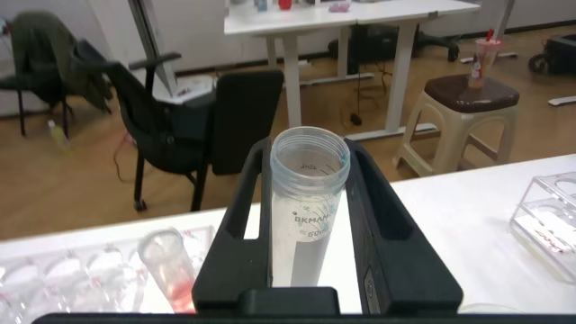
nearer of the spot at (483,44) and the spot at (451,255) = the spot at (451,255)
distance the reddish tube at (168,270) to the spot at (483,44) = 1.32 meters
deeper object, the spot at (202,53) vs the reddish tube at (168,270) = the spot at (202,53)
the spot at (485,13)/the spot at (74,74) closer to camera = the spot at (74,74)
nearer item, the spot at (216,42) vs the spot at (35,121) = the spot at (35,121)
